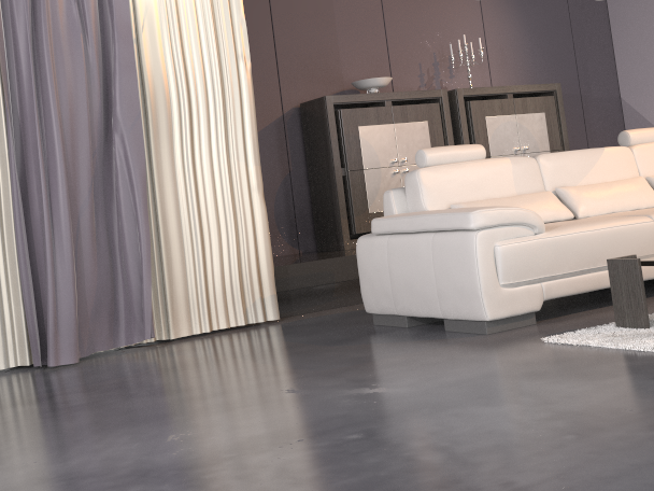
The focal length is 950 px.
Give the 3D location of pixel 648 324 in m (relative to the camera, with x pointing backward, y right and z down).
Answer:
(-3.78, 1.22, 0.29)

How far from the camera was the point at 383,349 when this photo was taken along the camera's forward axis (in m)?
4.07

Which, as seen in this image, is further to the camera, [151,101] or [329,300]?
[329,300]

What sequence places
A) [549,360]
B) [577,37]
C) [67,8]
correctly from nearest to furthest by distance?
1. [549,360]
2. [67,8]
3. [577,37]

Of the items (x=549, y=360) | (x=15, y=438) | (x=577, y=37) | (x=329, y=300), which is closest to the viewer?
(x=15, y=438)

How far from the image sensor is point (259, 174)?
5425mm

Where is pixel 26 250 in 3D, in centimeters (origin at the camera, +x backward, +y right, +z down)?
(-456, -146, 3)

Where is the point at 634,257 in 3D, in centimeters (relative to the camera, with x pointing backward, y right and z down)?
(-393, 123, 4)

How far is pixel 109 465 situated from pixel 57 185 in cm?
231

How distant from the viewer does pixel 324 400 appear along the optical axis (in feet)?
10.4

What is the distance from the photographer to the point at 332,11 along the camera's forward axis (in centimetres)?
708

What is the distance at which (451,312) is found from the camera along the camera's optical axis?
14.1ft

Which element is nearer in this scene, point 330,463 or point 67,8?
point 330,463

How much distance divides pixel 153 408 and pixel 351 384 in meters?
0.69

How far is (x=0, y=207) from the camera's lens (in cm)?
467

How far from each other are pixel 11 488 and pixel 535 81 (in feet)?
21.4

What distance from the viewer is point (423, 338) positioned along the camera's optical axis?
4250 millimetres

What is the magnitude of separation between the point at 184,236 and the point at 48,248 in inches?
32.7

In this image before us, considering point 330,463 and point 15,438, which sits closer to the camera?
point 330,463

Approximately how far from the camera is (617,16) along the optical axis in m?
8.52

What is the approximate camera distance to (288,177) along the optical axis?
22.5ft

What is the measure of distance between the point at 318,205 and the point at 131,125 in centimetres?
220

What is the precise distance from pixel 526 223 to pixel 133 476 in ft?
7.62
